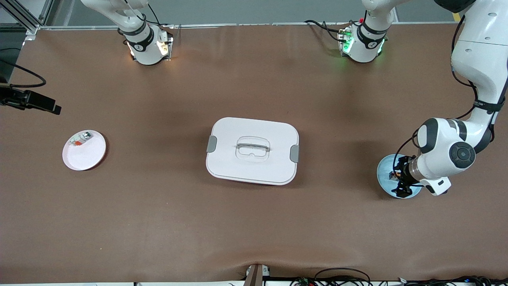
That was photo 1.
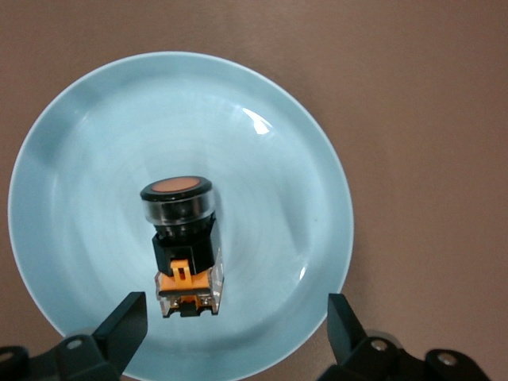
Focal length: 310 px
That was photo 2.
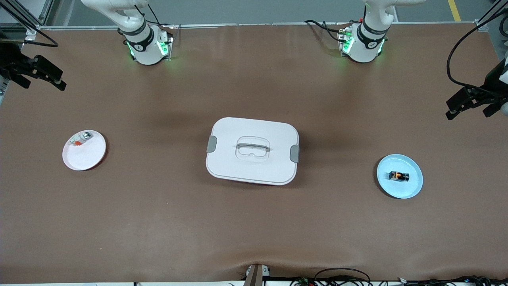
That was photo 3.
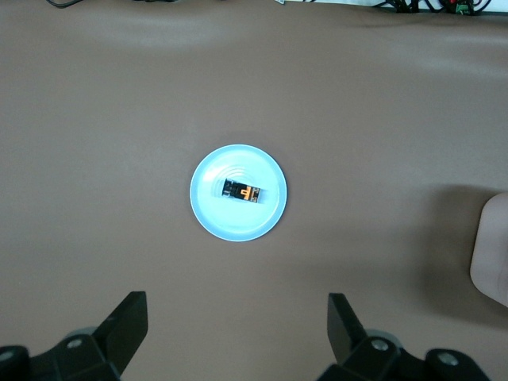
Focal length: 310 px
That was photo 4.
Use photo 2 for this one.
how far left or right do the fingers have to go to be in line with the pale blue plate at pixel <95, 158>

left: 81 millimeters

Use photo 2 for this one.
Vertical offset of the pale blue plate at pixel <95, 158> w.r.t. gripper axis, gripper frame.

up: 81 millimeters

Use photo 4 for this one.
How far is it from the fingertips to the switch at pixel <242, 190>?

409 millimeters

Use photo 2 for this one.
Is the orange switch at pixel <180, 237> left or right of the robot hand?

left

